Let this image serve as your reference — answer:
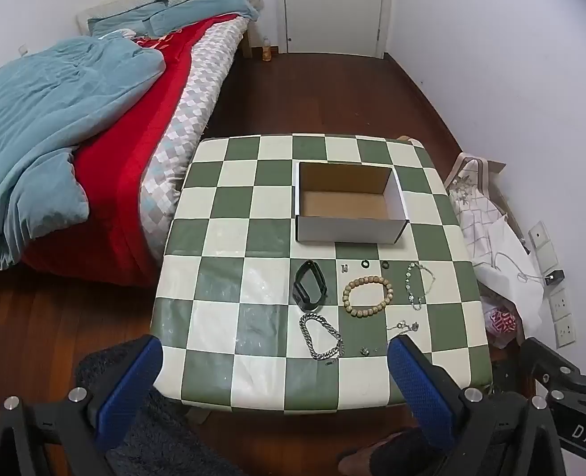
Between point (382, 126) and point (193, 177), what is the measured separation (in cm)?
123.8

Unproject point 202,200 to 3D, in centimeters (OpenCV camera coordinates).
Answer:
(-17.9, -7.6, 52.2)

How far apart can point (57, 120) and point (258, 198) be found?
0.601 m

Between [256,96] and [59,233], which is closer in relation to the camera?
[59,233]

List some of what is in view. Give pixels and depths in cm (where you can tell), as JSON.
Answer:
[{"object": "gem-link bracelet", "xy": [417, 285]}, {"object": "empty white cardboard box", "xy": [350, 224], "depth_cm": 43.5}, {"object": "silver chain bracelet", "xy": [321, 336]}, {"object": "dark fuzzy rug", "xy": [164, 444], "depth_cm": 24.3}, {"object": "green-and-cream checkered table", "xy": [227, 293], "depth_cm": 41.8}, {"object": "thin necklace", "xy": [403, 326]}]

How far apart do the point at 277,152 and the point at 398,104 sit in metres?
1.428

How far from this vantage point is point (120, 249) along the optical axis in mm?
560

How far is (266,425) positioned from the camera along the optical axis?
66.0 centimetres

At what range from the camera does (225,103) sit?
5.056ft

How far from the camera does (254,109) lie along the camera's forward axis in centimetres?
148.9

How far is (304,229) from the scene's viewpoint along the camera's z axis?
0.451 metres

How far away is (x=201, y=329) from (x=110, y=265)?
424mm

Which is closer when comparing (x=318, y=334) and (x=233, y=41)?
(x=318, y=334)

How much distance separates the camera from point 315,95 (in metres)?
1.592

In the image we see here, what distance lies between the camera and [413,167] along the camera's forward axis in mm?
583

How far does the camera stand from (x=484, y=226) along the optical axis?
80.2cm

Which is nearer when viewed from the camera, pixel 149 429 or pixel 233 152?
pixel 149 429

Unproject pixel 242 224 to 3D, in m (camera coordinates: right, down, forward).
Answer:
(-0.091, -0.025, 0.490)
